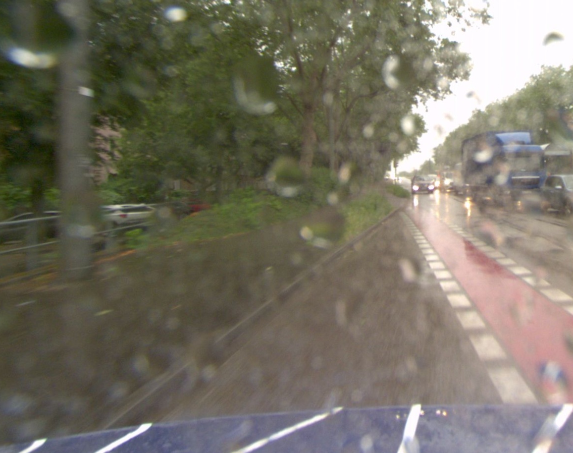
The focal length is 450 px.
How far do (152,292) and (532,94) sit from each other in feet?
251

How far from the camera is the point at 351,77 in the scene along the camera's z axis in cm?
4226

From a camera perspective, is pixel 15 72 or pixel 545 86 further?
pixel 545 86

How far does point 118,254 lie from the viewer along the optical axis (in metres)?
10.6

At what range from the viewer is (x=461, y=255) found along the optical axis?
877 cm

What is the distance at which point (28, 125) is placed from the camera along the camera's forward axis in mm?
18880

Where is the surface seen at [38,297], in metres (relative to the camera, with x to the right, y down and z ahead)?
(-3.19, 0.92, 7.59)

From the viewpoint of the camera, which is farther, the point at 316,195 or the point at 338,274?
the point at 316,195

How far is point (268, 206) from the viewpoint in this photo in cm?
1694

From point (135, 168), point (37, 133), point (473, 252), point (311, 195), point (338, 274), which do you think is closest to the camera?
point (338, 274)

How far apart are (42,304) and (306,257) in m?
4.57

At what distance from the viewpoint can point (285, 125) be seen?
44.5 metres

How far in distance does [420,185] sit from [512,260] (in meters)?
32.6

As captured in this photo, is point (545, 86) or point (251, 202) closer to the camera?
point (251, 202)

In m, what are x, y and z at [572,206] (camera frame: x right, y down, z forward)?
(9.35, -0.52, 12.99)

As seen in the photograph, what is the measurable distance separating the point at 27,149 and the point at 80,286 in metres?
15.5

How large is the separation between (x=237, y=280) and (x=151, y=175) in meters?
27.0

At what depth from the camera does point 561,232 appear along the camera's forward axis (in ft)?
35.1

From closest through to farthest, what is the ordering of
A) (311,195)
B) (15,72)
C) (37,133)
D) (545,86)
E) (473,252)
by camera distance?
1. (473,252)
2. (15,72)
3. (37,133)
4. (311,195)
5. (545,86)

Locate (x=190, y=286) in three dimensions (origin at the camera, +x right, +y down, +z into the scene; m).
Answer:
(-1.27, 0.86, 7.51)

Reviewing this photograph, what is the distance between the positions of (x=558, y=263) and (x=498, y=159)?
46.3 feet

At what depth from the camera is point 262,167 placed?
249 feet

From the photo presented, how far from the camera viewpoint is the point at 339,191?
30.9 m
